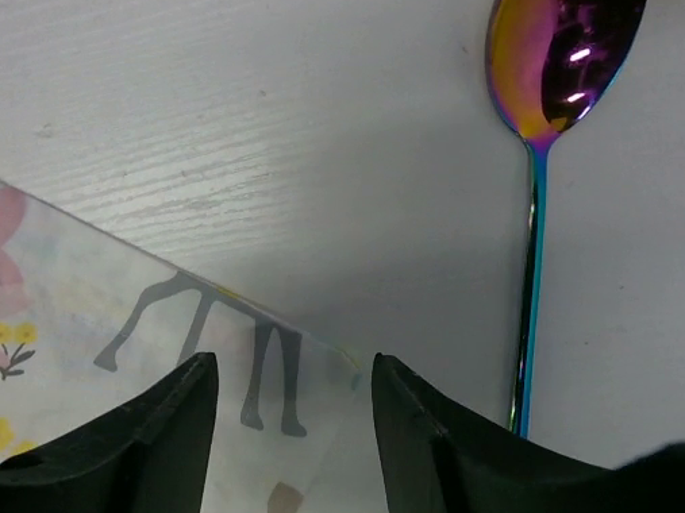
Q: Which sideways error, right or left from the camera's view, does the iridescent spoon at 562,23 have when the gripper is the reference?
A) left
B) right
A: B
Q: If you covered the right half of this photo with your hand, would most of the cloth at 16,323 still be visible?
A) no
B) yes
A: B
